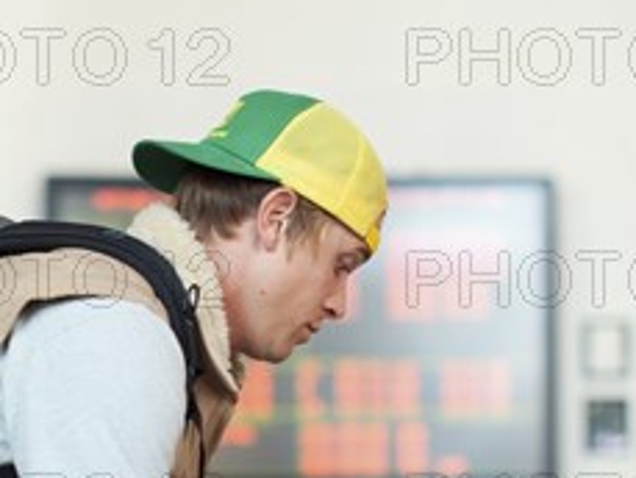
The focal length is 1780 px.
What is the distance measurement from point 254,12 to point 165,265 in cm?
574

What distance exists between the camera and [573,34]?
722 cm

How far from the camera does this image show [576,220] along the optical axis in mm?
7060

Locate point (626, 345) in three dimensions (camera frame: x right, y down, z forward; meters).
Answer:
(1.16, 0.41, 6.92)

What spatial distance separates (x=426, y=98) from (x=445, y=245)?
607 millimetres

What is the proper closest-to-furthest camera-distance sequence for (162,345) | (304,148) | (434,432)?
1. (162,345)
2. (304,148)
3. (434,432)

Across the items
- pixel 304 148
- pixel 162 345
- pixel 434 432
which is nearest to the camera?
pixel 162 345

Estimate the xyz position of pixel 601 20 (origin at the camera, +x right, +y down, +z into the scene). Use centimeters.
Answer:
(110, -85, 724)

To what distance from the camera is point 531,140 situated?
7082 millimetres

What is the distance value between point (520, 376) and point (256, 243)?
5.29 m

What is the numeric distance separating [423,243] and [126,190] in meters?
1.15

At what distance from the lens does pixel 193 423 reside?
1.56 meters

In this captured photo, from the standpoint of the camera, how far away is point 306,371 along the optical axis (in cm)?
672

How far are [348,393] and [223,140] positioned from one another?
5.16m

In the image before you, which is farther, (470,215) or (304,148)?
(470,215)

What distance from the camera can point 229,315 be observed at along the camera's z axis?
1652mm

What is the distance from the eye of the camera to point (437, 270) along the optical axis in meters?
6.86

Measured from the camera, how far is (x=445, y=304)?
6.86 meters

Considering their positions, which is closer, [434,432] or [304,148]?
[304,148]

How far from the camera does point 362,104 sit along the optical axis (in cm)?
703

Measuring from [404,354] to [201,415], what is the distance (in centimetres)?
521

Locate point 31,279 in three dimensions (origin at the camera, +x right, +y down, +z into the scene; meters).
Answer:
(-0.22, 0.03, 1.38)

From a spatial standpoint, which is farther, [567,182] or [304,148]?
[567,182]
